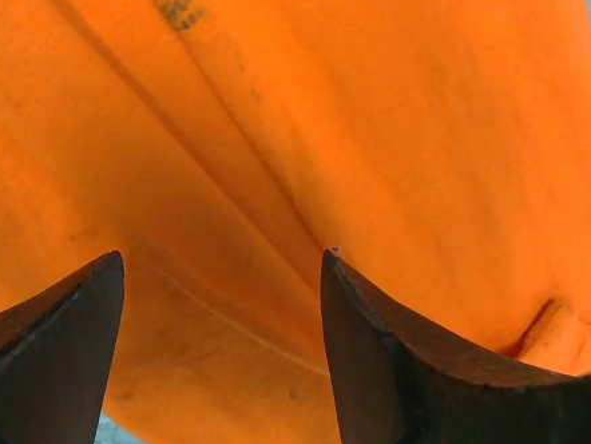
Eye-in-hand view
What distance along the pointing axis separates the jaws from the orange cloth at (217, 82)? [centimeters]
3.7 centimeters.
